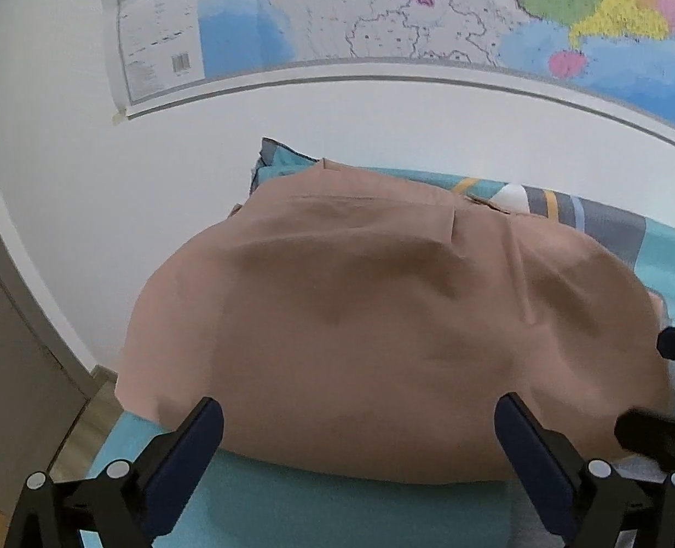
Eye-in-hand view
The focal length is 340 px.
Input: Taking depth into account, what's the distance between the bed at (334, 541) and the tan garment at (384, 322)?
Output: 11.1 centimeters
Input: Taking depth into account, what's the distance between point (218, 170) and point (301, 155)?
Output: 11.4 centimeters
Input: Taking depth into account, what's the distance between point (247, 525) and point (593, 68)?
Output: 40.9 centimeters
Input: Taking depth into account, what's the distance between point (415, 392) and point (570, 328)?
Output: 10.1 centimeters
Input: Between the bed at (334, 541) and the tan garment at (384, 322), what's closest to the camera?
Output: the bed
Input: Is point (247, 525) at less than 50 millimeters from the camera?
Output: no
